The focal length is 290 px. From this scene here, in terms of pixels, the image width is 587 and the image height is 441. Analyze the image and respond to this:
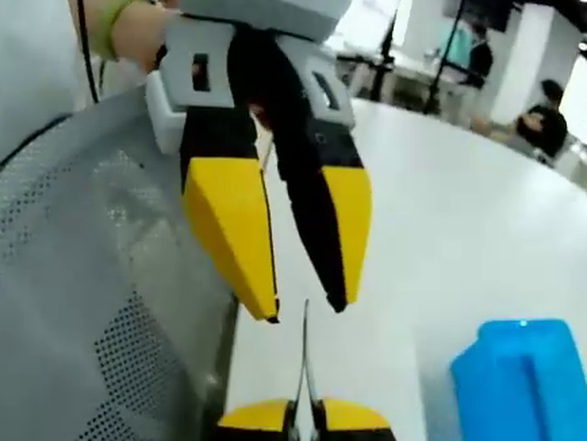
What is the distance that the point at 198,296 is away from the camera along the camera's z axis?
0.201 meters

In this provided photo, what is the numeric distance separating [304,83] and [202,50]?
4.4 centimetres

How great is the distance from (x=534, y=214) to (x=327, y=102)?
1.716 feet

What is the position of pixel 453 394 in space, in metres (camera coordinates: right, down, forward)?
(0.121, 0.126, 0.160)

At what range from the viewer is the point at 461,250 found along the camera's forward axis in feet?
0.932

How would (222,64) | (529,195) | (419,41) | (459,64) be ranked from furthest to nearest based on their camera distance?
(419,41)
(459,64)
(529,195)
(222,64)

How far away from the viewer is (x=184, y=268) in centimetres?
19.9

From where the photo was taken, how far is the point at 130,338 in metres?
0.153

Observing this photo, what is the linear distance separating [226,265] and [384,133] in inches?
20.06

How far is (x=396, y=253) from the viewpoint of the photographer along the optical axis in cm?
26.7

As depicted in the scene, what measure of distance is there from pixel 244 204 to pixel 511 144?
7.137 feet

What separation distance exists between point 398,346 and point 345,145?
162mm

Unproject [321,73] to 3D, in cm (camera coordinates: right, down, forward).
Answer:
(1.2, -6.7, 11.7)

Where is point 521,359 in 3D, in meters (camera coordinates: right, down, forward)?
(0.211, 0.119, 0.178)

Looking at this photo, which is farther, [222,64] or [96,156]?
[96,156]

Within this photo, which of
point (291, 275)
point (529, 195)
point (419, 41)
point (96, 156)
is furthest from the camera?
point (419, 41)

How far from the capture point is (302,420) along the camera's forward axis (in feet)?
0.476

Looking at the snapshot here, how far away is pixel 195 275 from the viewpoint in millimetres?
205

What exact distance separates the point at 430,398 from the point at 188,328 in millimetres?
184

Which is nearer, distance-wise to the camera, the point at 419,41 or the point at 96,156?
the point at 96,156

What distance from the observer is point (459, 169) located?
17.89 inches

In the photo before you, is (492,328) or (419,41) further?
(419,41)

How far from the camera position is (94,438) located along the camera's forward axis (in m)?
0.099
